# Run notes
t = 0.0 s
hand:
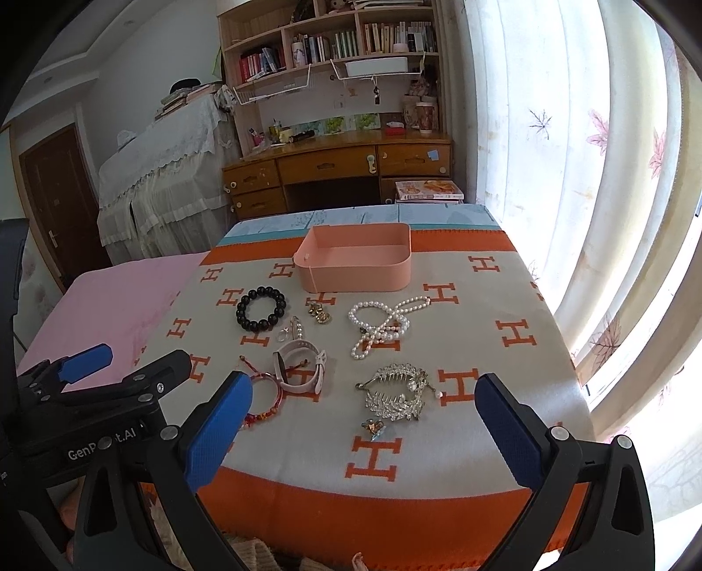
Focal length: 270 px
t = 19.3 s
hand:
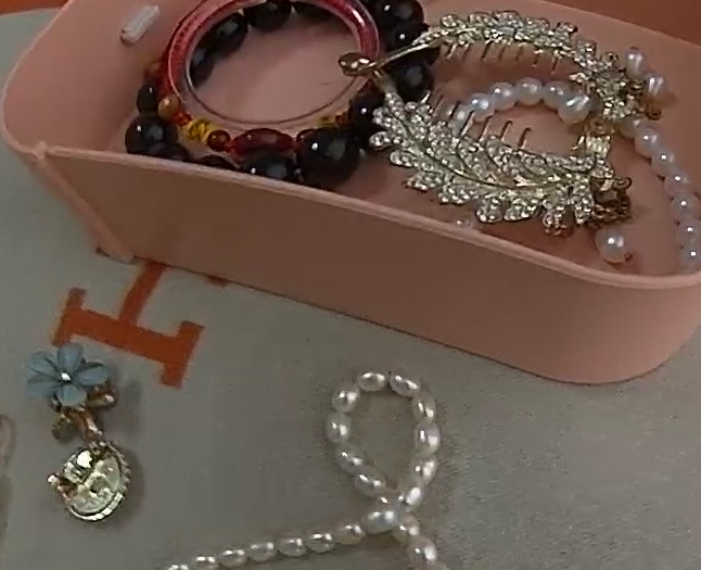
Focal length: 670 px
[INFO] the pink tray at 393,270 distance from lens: 0.142 meters.
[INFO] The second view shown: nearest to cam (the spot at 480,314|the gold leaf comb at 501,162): The spot at 480,314.
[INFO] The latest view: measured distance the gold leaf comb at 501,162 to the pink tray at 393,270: 0.062 meters.
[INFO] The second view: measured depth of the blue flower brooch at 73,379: 0.177 meters.
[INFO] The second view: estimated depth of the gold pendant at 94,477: 0.165 meters.
